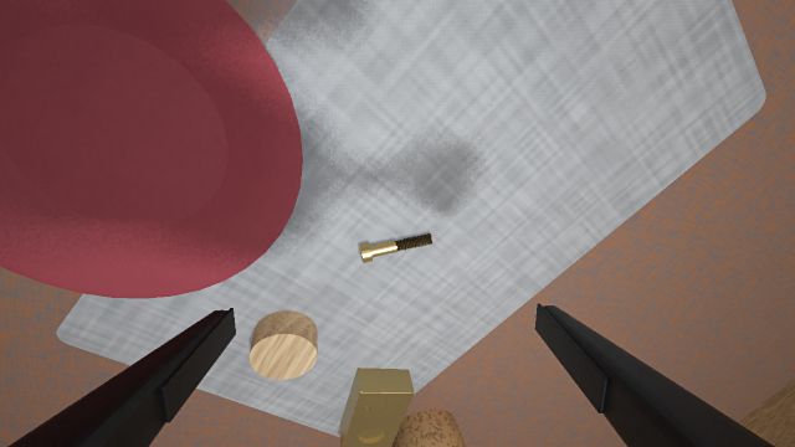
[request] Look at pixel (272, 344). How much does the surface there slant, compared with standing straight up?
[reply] 89°
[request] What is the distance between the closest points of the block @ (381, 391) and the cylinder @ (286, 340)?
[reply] 1.8 inches
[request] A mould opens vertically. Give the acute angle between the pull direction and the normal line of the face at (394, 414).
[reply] 0°
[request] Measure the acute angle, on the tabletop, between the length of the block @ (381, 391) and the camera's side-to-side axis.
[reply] 75°
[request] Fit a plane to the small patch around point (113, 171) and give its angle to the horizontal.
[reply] 0°
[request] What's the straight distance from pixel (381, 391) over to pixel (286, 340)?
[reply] 3.6 inches
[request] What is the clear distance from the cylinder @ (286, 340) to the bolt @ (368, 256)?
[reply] 2.4 inches
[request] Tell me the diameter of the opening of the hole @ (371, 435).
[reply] 0.9 inches
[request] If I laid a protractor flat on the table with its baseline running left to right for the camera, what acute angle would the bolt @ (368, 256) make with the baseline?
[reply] 8°
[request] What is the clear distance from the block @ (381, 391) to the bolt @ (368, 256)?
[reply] 4.3 inches
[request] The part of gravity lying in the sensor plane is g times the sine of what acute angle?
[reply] 32°
